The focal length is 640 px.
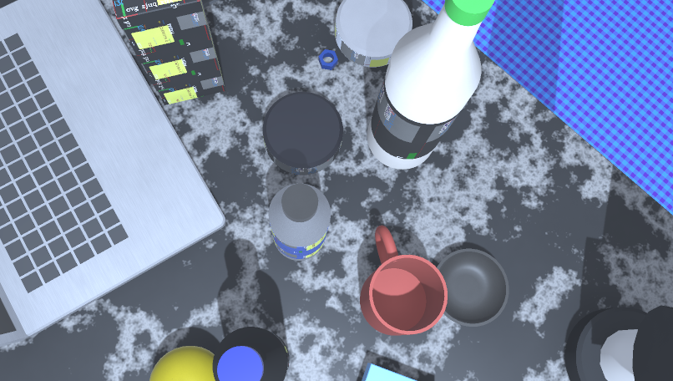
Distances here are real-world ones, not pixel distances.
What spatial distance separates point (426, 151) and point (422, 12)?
0.640 ft

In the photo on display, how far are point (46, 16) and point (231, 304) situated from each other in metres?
0.380

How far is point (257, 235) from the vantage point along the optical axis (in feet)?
2.229

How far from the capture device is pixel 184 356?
1.931ft

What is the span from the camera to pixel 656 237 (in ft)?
2.312

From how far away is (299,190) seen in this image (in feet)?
1.716

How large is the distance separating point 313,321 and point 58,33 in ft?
1.379

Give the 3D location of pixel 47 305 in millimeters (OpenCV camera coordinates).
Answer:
(-289, 115, 638)

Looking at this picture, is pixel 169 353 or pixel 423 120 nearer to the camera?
pixel 423 120

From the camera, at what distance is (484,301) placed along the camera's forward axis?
673mm

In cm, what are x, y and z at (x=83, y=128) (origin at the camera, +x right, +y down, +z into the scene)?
(-26.9, -6.6, 68.3)

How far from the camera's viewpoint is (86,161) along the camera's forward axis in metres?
0.675

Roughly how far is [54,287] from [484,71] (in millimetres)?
519

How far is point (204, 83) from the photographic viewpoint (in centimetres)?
68.1

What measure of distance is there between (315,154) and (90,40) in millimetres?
283

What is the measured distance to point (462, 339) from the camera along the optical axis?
0.667m

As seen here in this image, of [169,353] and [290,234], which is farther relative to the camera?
[169,353]

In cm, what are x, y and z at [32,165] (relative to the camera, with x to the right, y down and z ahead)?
(-31.8, -2.7, 66.9)

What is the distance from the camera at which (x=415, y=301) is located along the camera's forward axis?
2.195 feet

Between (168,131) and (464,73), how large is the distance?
33.8 cm
